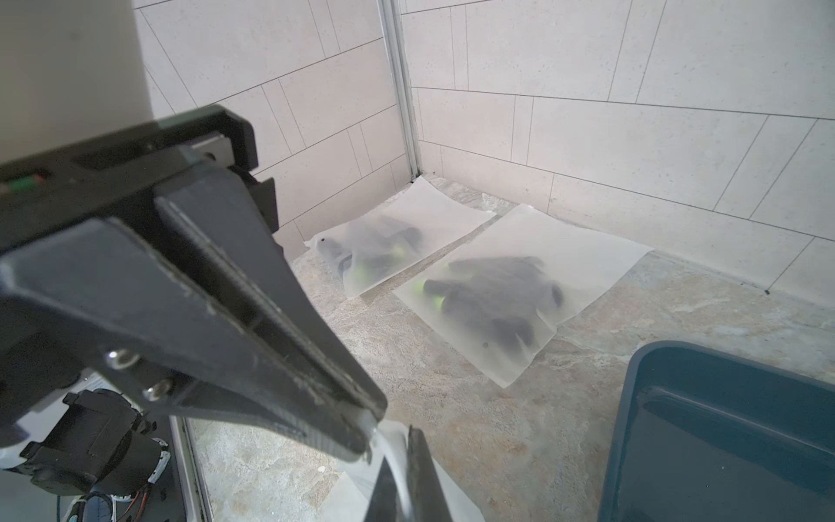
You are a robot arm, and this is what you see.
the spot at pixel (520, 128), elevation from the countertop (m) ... 0.139
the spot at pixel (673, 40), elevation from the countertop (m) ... 0.263
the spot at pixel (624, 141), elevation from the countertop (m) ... 0.144
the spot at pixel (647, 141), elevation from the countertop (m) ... 0.149
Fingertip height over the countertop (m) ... 0.285
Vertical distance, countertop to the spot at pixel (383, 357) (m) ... 0.000
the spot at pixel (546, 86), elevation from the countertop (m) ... 0.210
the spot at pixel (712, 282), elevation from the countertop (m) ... 0.000
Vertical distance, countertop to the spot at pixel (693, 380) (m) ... 0.025
